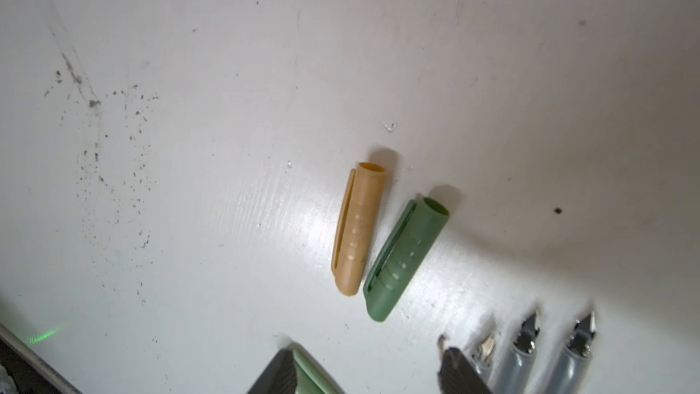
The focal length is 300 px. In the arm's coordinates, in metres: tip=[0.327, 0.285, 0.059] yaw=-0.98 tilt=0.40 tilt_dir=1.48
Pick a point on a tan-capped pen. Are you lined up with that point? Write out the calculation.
Tan-capped pen: at (368, 177)
Where the gripper would land: (393, 299)
Error right in the picture ≈ -0.011 m
Error up in the picture ≈ 0.050 m
Picture right, in the arm's axes = (cos(yaw), sin(yaw)) = (cos(-0.98), sin(-0.98)) = (0.557, -0.830)
Picture up, in the arm's axes = (-sin(yaw), cos(yaw)) = (0.830, 0.557)
Move = error right × picture right + error up × picture up = -0.011 × (0.557, -0.830) + 0.050 × (0.830, 0.557) = (0.035, 0.037) m
New position = tip + move = (0.327, 0.285) + (0.035, 0.037) = (0.362, 0.322) m
Length of the move = √(0.035² + 0.037²) = 0.051 m
Lined up (within 0.02 m)? 0.051 ≥ 0.02, so no
